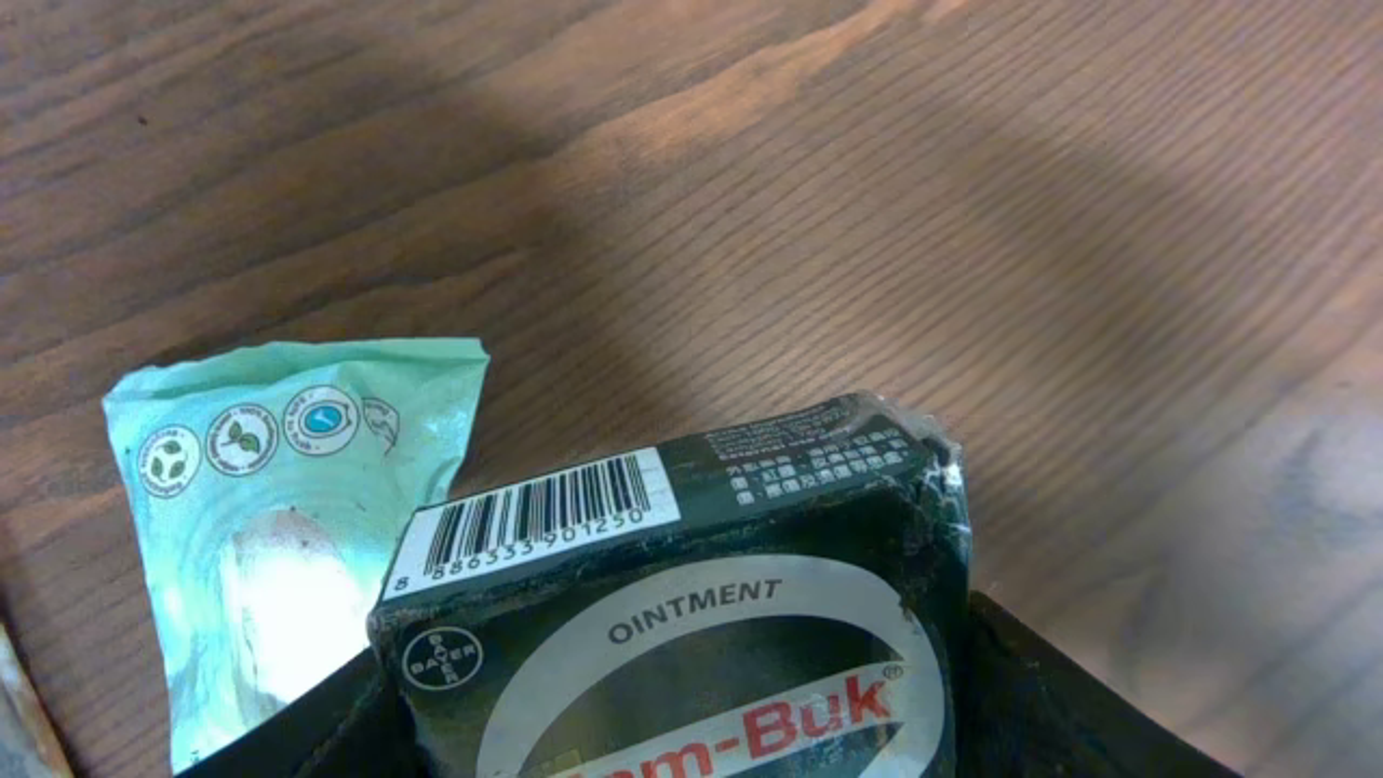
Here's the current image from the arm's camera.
(1) Which is closer: the white barcode strip, the round label at [169, 452]?
Solution: The white barcode strip
(2) Verify: width of the round label at [169, 452] > 2.4 centimetres? Write 1 for yes and 0 for no.
Solution: 0
(3) please estimate depth for the packet at [675, 612]
No need to be exact. Spell it out.
Solution: Seven centimetres
